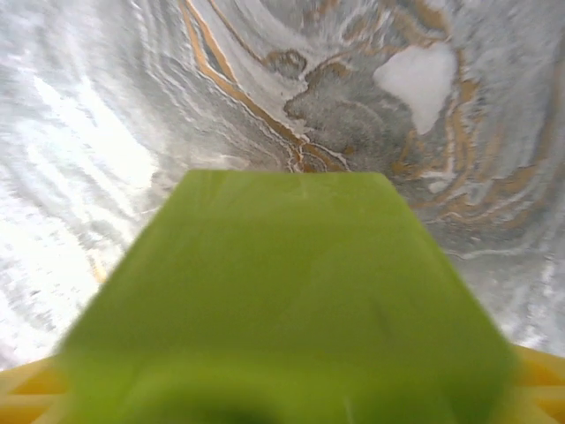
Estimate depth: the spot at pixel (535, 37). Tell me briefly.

Looks like 0.081 m.

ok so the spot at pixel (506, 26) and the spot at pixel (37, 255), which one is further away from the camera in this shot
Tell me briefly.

Farther: the spot at pixel (37, 255)

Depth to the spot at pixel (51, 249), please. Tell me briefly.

0.107 m from the camera.

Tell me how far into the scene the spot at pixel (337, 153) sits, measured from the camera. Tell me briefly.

It's 0.094 m away.

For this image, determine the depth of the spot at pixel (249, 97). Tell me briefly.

The camera is 0.088 m from the spot at pixel (249, 97).

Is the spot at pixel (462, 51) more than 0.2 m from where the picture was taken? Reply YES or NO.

NO

